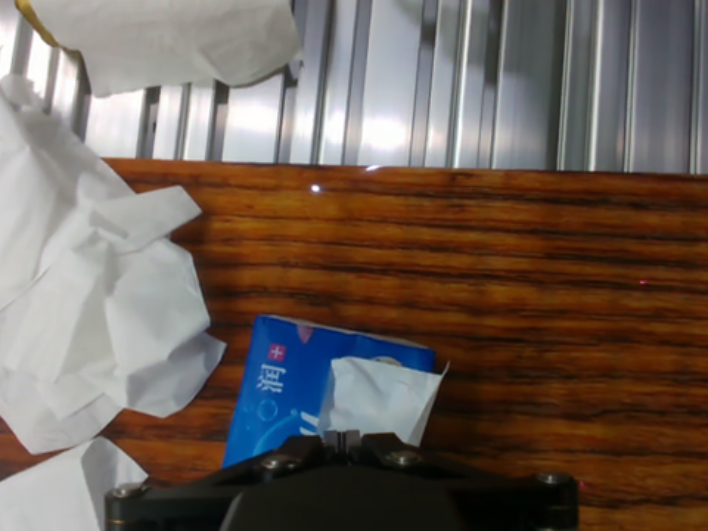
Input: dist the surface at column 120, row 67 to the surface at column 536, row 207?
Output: Approx. 25.0 cm.
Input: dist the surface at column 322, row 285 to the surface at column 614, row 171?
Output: Approx. 18.3 cm.
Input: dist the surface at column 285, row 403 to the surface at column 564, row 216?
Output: Approx. 19.2 cm.
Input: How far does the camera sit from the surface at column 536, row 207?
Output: Approx. 38.5 cm.
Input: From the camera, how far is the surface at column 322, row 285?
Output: Approx. 37.9 cm.
